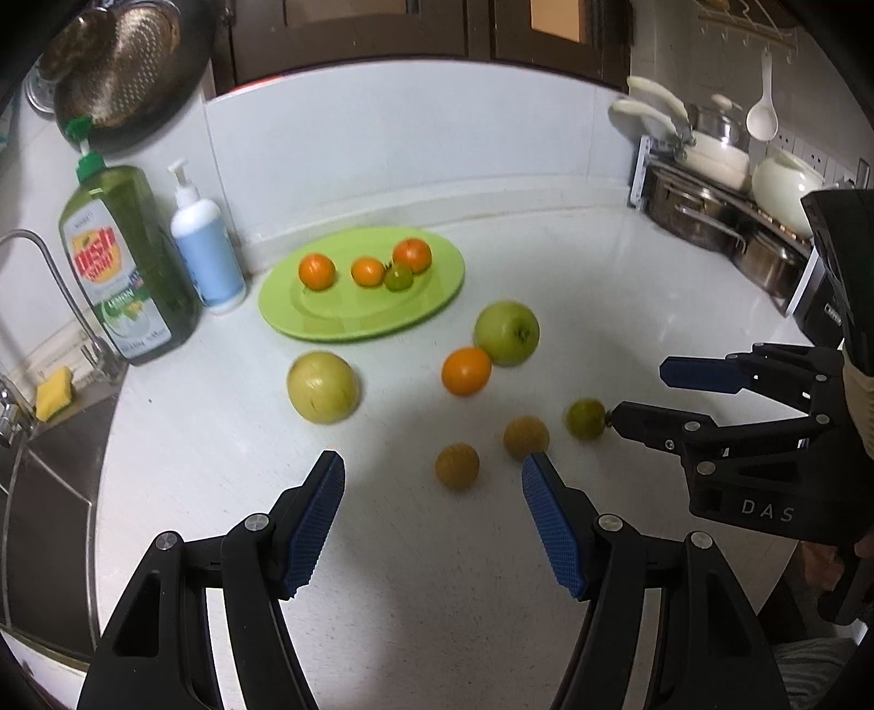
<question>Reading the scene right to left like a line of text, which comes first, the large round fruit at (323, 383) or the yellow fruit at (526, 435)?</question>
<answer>the yellow fruit</answer>
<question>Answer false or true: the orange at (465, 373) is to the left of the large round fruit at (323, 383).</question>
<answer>false</answer>
